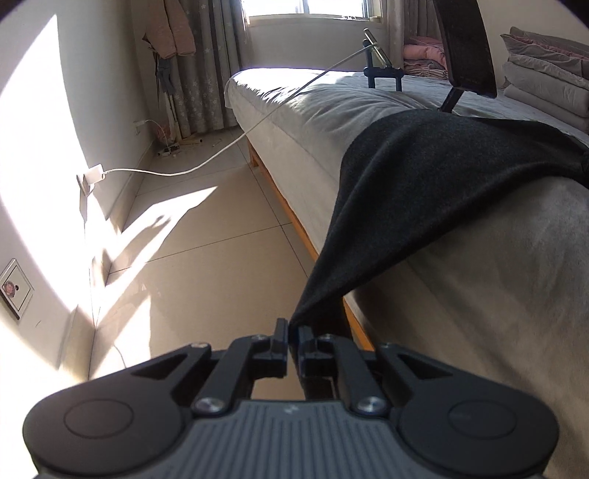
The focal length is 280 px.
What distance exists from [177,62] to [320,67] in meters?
1.130

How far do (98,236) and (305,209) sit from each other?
2.514ft

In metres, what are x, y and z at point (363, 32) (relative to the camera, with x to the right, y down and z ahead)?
(0.636, -1.955, 1.704)

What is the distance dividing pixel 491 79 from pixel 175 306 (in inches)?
29.46

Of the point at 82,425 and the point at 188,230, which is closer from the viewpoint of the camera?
the point at 82,425

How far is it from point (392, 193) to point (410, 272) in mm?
47

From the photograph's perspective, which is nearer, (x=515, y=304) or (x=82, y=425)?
(x=82, y=425)

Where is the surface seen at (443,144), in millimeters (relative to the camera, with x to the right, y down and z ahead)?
(96, -72, 141)

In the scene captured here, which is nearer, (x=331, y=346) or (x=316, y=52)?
(x=331, y=346)

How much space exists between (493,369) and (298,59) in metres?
2.345

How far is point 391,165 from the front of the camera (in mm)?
160

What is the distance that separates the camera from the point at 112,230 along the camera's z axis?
85.6cm

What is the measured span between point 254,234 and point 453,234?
0.746 meters

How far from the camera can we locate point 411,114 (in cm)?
18.2

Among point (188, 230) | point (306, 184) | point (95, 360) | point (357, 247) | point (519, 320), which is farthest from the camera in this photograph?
point (188, 230)

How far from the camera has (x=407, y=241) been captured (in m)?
0.130

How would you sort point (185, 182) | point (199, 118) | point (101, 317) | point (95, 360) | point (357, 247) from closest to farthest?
point (357, 247), point (95, 360), point (101, 317), point (185, 182), point (199, 118)

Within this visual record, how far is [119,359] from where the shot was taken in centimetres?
52.4

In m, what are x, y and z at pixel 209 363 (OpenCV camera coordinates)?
(-0.027, 0.035, 0.086)

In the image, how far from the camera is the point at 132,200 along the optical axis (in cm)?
113.4

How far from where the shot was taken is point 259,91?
1.680ft

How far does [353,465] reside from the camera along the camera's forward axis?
0.129 feet

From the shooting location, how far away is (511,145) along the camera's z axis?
11.9 centimetres
